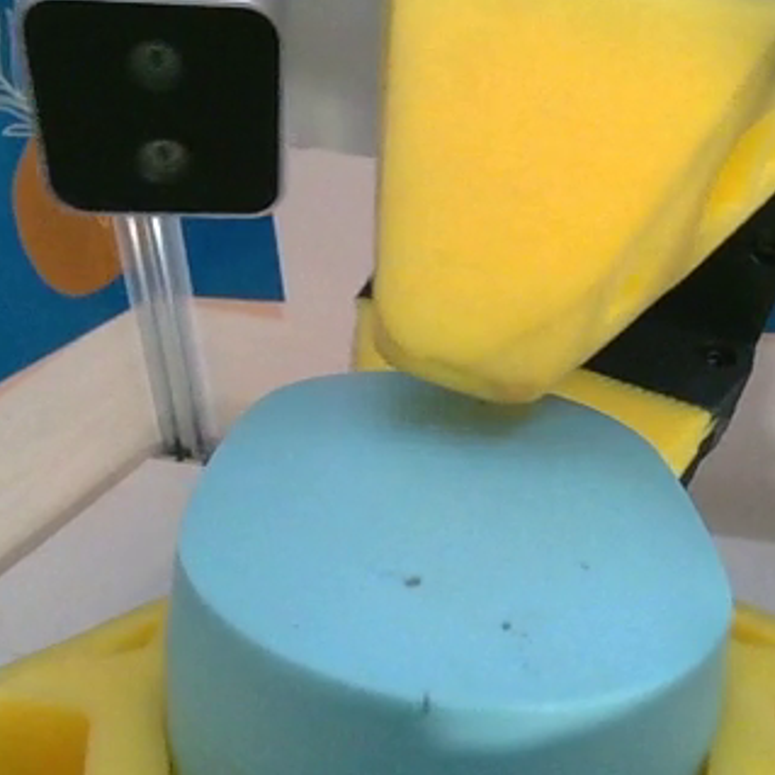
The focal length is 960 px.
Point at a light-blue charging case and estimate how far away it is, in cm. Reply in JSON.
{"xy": [455, 608], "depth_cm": 5.9}
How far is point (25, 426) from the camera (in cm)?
74.7
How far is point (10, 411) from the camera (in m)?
0.733
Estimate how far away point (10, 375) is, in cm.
73.2
